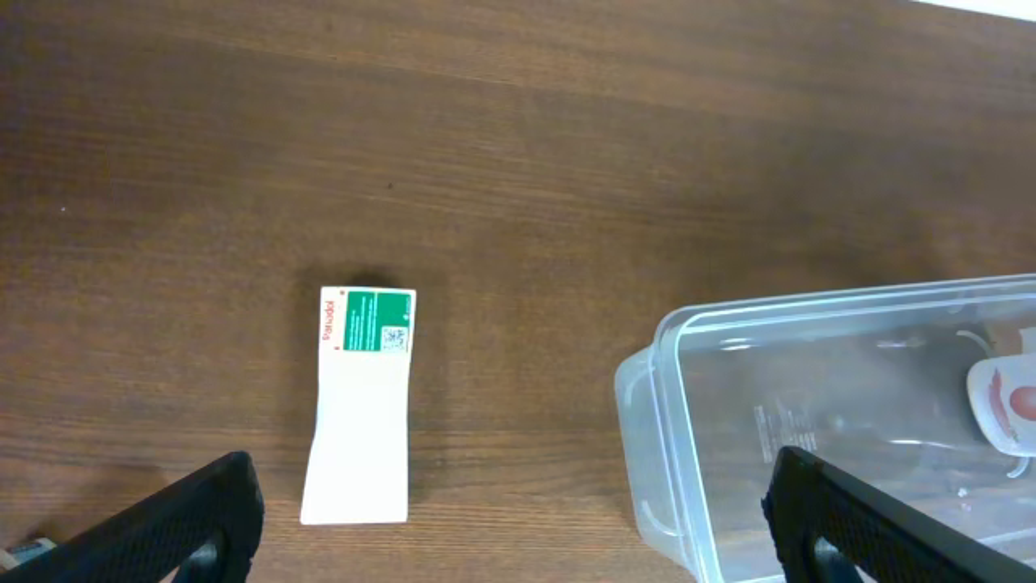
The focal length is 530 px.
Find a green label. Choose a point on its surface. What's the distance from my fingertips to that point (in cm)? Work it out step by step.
Where the fingertips would meet: pixel (513, 479), depth ~ 9.5 cm
Green label: pixel (365, 321), depth ~ 28.1 cm
Forward = object depth - fingertip depth = 28.1 - 9.5 = 18.6 cm
Right of the fingertips ~ -8.1 cm
Down from the fingertips ~ -1.8 cm
Straight-line distance = sqrt(forward**2 + right**2 + down**2) = sqrt(18.6**2 + (-8.1)**2 + (-1.8)**2) = 20.4 cm
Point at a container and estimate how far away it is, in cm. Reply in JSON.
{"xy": [842, 423], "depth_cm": 34.3}
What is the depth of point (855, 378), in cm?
35.4
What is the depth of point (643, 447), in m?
0.303
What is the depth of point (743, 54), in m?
0.423
